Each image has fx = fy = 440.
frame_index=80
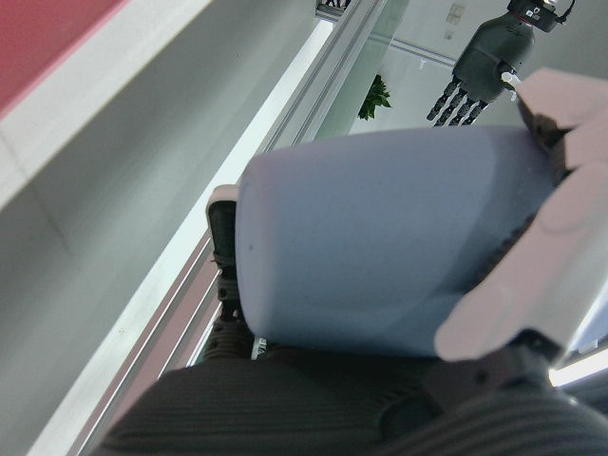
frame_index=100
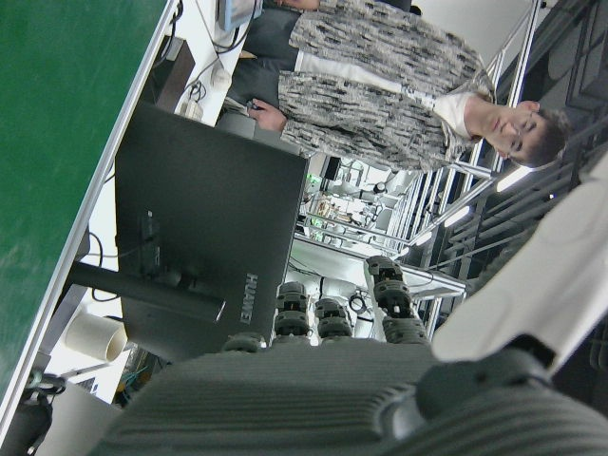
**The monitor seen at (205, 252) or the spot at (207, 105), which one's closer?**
the monitor seen at (205, 252)

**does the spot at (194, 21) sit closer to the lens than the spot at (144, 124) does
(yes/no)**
no

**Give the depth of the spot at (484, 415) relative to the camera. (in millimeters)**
77 mm

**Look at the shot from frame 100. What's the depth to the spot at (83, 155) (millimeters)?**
332 mm

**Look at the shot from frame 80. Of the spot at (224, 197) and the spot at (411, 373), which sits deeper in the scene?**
the spot at (224, 197)

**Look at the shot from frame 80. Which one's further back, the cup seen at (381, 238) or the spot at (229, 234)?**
the spot at (229, 234)

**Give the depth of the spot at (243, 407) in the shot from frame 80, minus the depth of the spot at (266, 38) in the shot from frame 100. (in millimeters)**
-1370 mm

